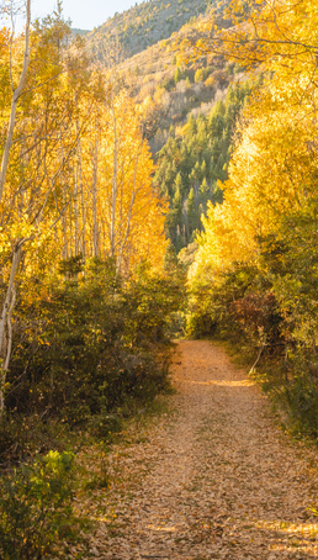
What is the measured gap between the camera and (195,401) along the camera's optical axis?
17.2 metres

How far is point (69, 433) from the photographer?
1207 cm

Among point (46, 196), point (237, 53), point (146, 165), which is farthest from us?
point (146, 165)

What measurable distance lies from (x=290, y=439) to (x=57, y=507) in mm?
5723

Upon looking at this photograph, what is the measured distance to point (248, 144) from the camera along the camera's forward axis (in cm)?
2218

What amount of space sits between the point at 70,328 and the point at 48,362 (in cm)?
81

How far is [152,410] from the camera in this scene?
602 inches

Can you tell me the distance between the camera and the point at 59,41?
10.5 meters

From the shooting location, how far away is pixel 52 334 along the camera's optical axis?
41.6 feet

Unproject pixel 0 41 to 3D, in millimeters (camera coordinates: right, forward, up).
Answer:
(-2752, 9351, 4090)

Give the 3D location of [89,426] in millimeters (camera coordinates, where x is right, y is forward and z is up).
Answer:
(-1386, 12665, -2809)

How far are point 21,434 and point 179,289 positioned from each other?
11.9 metres

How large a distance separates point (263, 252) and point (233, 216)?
3152 mm

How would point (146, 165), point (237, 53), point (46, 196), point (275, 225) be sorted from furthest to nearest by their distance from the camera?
point (146, 165), point (275, 225), point (46, 196), point (237, 53)

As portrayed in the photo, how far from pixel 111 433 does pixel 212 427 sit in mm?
2526

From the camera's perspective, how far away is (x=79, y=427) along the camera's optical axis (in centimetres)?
1265

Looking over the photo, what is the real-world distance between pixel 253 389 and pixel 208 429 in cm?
521

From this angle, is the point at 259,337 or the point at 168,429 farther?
the point at 259,337

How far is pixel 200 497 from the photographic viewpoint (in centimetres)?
937

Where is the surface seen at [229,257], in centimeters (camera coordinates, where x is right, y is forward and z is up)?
(313, 2547, 110)

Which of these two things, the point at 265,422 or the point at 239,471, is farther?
the point at 265,422

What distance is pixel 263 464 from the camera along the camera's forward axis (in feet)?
35.7

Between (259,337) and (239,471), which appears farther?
(259,337)
